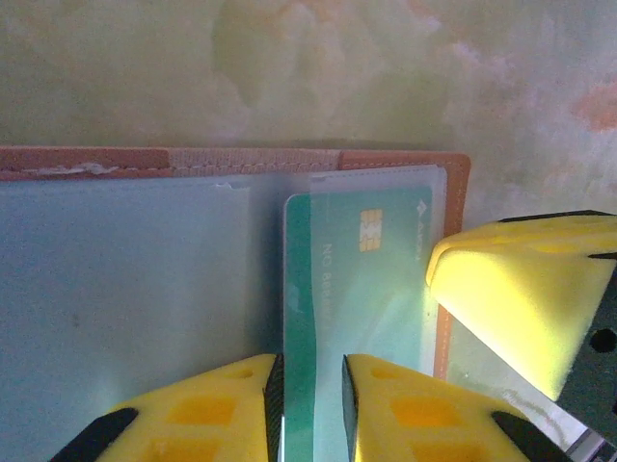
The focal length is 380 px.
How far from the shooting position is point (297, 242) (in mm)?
86

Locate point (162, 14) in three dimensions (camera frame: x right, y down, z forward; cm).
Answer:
(-2.7, -4.1, 7.1)

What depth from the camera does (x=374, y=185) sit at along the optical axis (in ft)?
0.33

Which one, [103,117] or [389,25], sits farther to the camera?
[389,25]

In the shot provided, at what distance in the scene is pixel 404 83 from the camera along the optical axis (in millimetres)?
112

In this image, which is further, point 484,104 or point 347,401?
point 484,104

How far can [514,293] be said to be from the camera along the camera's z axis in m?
0.09

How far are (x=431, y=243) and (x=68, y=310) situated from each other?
9.8cm

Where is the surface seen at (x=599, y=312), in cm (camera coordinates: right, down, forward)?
(6.4, 1.8, 8.3)

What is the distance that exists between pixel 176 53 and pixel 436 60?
82 mm

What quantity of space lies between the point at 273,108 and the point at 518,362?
0.09 m

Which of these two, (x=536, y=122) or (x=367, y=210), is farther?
(x=536, y=122)

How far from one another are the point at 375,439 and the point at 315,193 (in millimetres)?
51

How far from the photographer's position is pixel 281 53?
0.284 ft

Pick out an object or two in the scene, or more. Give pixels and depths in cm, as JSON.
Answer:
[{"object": "teal credit card", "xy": [371, 261], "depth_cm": 10.3}]

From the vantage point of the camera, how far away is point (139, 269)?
6.6cm

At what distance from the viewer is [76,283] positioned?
6.0cm

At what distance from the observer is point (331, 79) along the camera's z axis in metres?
0.10
